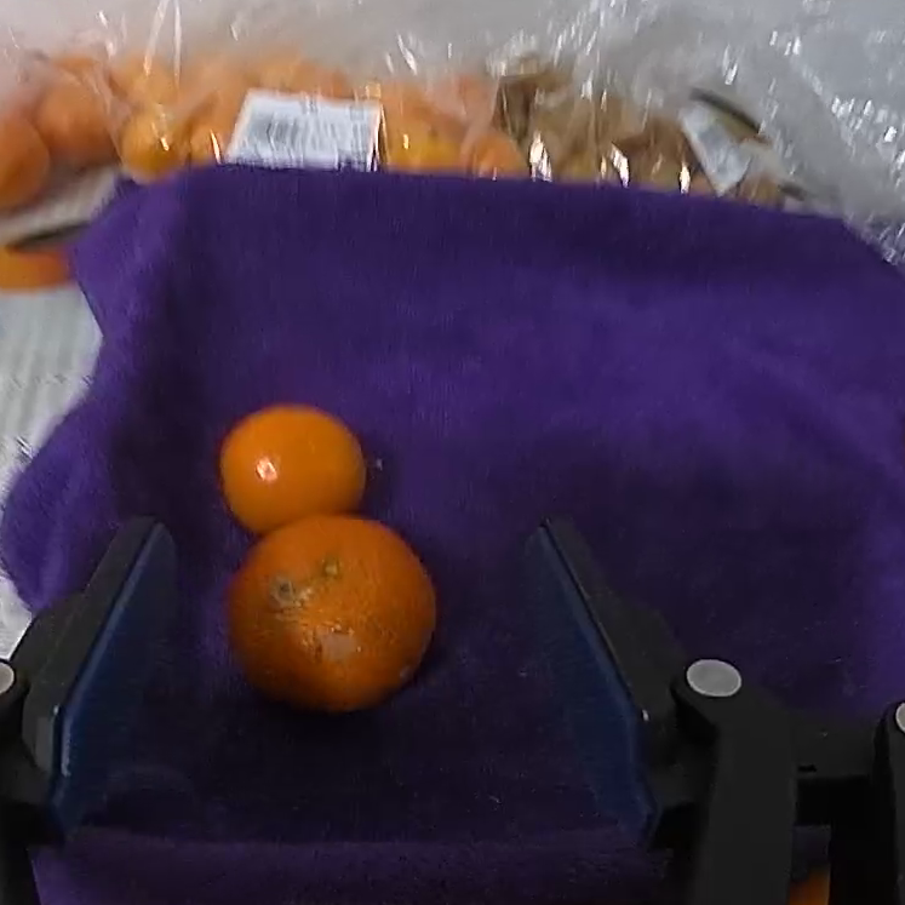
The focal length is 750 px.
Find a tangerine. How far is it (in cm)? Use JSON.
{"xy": [331, 605], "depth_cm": 13.4}
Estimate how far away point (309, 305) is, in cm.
23.1
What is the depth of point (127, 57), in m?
0.29
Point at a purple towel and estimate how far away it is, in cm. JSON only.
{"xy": [700, 381], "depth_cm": 22.3}
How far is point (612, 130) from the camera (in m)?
0.28
